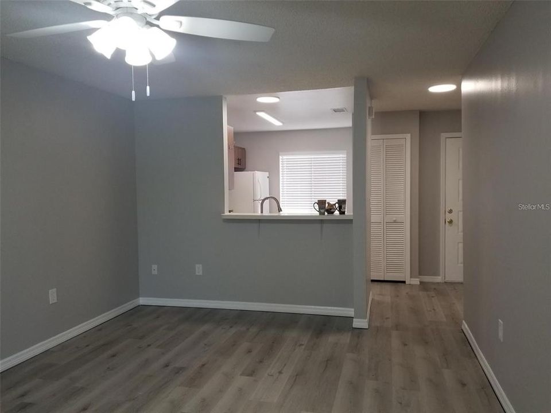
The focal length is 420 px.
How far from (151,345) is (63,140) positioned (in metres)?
1.90

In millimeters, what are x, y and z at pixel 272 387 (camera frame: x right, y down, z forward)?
(-17, 1177, 2713)

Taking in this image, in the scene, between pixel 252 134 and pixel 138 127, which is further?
pixel 252 134

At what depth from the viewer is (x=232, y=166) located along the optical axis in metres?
5.43

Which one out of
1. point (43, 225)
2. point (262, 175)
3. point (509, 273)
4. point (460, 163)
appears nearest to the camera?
point (509, 273)

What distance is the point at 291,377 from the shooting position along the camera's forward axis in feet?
9.37

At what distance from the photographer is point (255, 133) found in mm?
7891

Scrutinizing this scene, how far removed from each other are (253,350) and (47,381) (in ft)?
4.76

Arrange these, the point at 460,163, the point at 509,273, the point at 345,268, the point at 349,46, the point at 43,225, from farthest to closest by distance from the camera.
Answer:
1. the point at 460,163
2. the point at 345,268
3. the point at 43,225
4. the point at 349,46
5. the point at 509,273

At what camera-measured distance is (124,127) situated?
14.6ft

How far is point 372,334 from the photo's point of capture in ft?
12.1

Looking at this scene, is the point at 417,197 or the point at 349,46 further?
the point at 417,197

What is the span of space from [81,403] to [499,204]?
2.78 m

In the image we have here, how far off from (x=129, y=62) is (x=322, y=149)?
18.8ft

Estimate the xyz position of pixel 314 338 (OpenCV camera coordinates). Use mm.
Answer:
(337, 1133, 3574)

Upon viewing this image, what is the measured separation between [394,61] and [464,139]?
95 centimetres

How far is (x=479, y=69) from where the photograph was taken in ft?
9.75

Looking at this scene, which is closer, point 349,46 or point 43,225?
point 349,46

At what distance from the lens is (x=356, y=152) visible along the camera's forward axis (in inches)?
147

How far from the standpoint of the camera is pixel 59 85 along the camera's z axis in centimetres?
352

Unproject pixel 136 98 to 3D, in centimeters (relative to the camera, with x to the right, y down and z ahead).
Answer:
(-150, -116, 451)

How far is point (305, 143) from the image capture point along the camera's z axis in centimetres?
770

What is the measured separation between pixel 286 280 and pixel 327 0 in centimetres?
286
